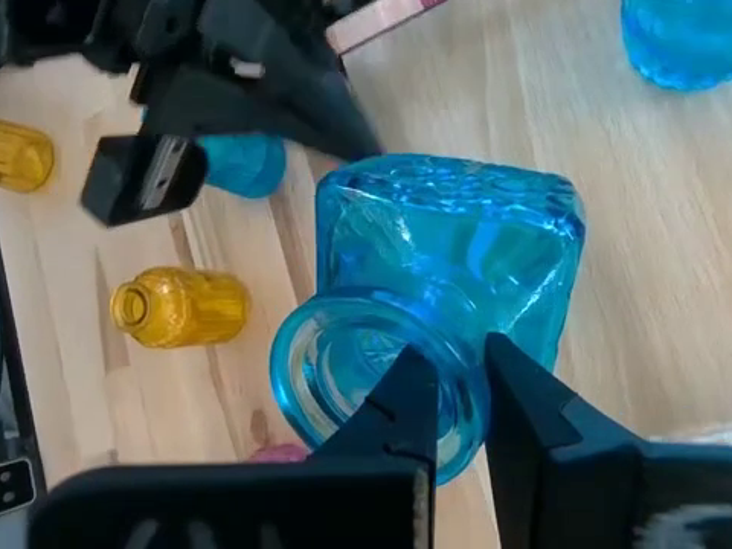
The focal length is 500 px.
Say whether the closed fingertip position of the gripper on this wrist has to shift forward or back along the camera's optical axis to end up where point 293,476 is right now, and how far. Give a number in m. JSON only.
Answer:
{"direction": "back", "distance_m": 0.072}

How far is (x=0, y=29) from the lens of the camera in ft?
0.455

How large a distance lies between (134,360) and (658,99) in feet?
1.503

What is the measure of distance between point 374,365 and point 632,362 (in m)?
0.124

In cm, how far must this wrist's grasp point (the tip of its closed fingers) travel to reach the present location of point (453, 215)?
3.2

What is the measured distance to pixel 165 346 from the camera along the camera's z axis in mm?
368

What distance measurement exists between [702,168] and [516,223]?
0.120 metres

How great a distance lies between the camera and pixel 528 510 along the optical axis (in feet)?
0.229

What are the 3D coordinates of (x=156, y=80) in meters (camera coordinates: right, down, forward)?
(-0.075, -0.070, 0.185)

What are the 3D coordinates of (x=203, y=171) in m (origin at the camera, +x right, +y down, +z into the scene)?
(-0.079, -0.050, 0.250)

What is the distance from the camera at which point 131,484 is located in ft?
0.121

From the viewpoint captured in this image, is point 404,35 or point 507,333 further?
point 404,35

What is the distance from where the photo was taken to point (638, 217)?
0.184 meters

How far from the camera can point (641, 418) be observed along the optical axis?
0.592 ft

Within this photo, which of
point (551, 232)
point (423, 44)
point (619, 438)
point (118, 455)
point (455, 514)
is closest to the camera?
point (619, 438)

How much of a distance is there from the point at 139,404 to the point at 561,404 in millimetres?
470

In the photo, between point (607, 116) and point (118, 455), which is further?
point (118, 455)

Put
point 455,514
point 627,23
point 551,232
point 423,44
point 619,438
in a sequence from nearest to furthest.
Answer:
point 619,438, point 551,232, point 627,23, point 423,44, point 455,514

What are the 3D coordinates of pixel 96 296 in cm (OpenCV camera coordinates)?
(-25.5, 2.1, 49.3)

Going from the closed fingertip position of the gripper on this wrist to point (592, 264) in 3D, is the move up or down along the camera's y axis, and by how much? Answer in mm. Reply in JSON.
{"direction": "up", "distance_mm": 22}

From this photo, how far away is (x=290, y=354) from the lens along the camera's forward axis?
110 mm

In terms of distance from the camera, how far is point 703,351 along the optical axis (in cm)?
17.3

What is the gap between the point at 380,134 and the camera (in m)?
0.229

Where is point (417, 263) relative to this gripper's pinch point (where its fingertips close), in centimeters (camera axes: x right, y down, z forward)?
(-0.8, -2.1, 0.4)

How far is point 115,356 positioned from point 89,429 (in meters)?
0.076

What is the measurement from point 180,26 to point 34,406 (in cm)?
48.4
